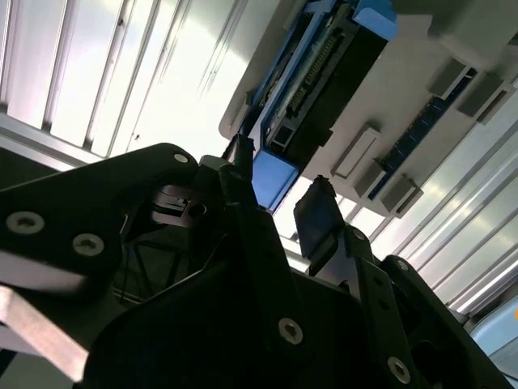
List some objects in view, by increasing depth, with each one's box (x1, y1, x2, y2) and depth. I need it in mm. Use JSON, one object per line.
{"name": "light blue plastic object", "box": [353, 0, 397, 41], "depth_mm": 114}
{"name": "light blue plastic object", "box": [253, 149, 298, 212], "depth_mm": 153}
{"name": "light blue plastic object", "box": [470, 296, 518, 356], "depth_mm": 398}

